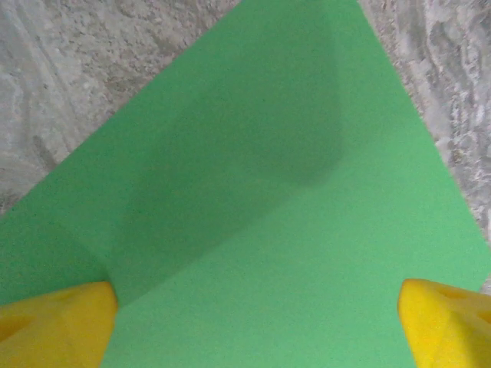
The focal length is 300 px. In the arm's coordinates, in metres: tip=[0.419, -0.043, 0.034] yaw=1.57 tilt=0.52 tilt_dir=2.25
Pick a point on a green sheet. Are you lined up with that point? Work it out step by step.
Green sheet: at (256, 205)
Going straight down, the gripper lands at: (236, 278)
Gap right in the image ≈ 0.007 m
Gap up in the image ≈ 0.026 m
Image right, in the arm's axes = (cos(yaw), sin(yaw)) = (cos(1.57), sin(1.57)) = (0.001, 1.000)
Image up, in the arm's axes = (-sin(yaw), cos(yaw)) = (-1.000, 0.001)
Move = gap right × image right + gap up × image up = 0.007 × (0.001, 1.000) + 0.026 × (-1.000, 0.001) = (-0.026, 0.007) m
Goal = tip + move = (0.419, -0.043) + (-0.026, 0.007) = (0.393, -0.036) m
Length of the move = √((-0.026)² + 0.007²) = 0.027 m
Lined up (within 0.02 m)? 0.027 ≥ 0.02, so no
